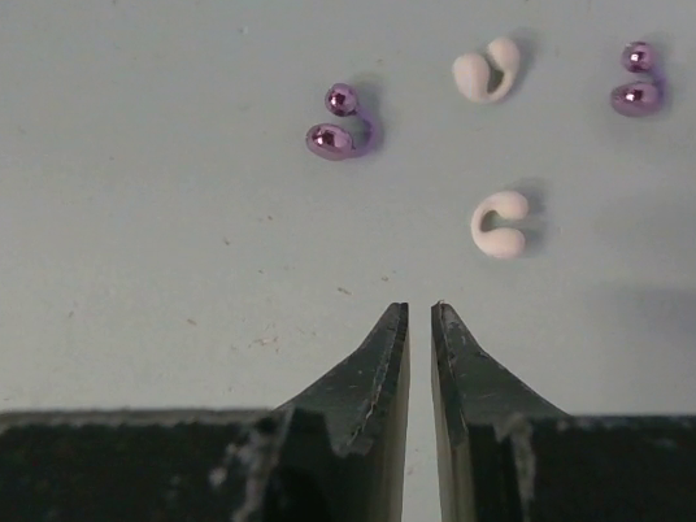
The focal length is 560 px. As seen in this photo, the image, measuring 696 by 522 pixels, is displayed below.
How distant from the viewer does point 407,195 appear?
0.228m

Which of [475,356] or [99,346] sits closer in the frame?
[475,356]

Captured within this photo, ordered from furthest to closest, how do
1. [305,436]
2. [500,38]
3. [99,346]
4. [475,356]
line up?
[99,346] → [500,38] → [475,356] → [305,436]

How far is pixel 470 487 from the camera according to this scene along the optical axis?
0.049 meters

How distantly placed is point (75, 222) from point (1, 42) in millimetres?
71

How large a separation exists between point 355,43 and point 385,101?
0.084ft

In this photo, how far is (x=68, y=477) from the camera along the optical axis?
0.114 ft

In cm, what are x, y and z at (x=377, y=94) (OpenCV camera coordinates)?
(1.2, -6.7, 22.3)

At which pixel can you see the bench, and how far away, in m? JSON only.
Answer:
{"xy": [61, 222], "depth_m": 0.232}

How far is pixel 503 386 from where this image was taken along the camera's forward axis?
8.8cm

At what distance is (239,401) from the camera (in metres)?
0.241

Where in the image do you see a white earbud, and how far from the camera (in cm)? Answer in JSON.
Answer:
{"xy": [501, 223], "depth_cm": 22.8}

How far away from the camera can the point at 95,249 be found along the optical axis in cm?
23.4

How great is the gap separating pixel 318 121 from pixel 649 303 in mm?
163

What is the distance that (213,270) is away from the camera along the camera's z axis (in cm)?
23.4

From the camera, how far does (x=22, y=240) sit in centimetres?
23.4

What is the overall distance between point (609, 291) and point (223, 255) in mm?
164

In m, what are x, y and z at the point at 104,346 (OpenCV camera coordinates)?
(-0.096, 0.034, 0.239)

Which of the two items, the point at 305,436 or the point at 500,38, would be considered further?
the point at 500,38
